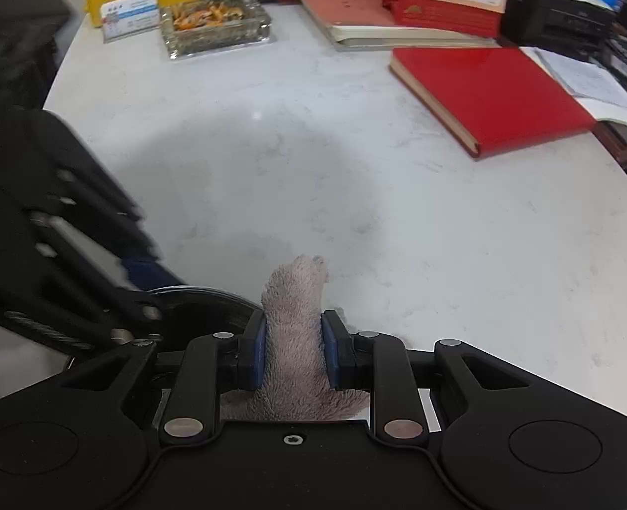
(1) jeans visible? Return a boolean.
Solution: False
(2) which one closer to camera, the surface at (250, 464) or the surface at (397, 384)?
Solution: surface at (250, 464)
